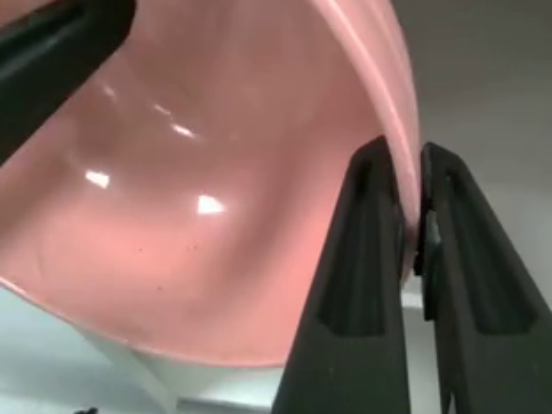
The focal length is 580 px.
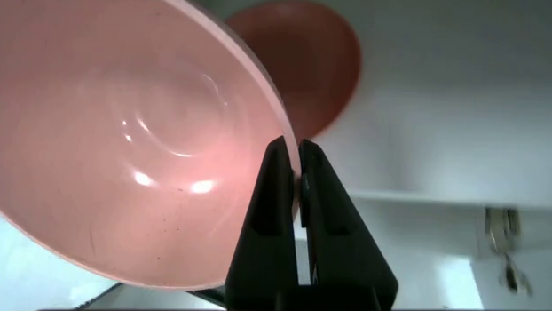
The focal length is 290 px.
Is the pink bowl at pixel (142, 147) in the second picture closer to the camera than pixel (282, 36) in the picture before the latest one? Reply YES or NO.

NO

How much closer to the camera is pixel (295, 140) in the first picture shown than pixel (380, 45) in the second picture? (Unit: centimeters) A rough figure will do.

6

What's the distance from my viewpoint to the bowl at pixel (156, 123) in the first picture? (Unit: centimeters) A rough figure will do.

18

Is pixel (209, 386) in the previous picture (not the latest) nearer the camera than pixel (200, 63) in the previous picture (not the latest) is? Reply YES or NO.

NO

